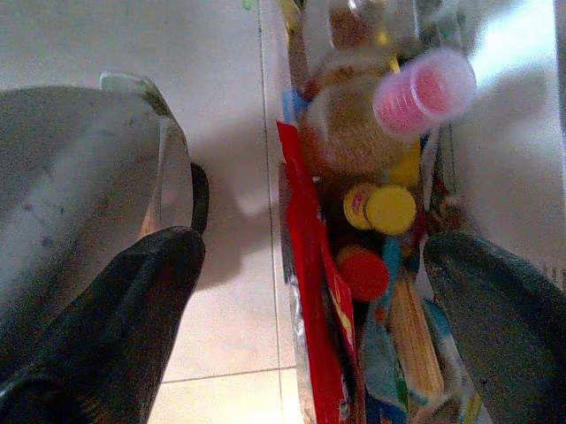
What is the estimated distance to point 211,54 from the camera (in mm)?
532

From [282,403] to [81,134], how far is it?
623 mm

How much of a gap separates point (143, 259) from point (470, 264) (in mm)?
71

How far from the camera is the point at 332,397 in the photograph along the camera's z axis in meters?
0.237

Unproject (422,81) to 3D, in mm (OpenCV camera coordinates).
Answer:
(61, -55, 157)

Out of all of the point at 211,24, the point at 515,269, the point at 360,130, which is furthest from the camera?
the point at 211,24

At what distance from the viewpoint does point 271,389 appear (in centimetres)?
61.5

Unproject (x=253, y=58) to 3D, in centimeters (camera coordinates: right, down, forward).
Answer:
(-4.6, -22.5, 54.0)

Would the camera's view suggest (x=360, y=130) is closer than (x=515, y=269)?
No

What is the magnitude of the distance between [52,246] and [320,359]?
0.607ft

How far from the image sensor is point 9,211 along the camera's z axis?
0.300 ft

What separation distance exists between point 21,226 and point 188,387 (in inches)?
23.34

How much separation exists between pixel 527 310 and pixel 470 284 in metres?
0.016

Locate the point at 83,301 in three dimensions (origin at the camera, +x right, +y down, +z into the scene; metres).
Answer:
(-0.035, 0.017, 0.063)

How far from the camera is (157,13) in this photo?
0.516 meters

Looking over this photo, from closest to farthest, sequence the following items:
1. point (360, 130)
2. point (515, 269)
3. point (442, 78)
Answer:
point (515, 269), point (442, 78), point (360, 130)

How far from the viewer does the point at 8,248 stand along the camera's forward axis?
90 mm

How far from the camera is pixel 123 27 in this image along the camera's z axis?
0.512m

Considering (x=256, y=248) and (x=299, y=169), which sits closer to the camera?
(x=299, y=169)

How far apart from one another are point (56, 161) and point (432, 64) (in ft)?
0.489

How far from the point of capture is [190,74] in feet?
1.745

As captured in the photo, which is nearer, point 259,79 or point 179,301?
point 179,301

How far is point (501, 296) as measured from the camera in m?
0.070
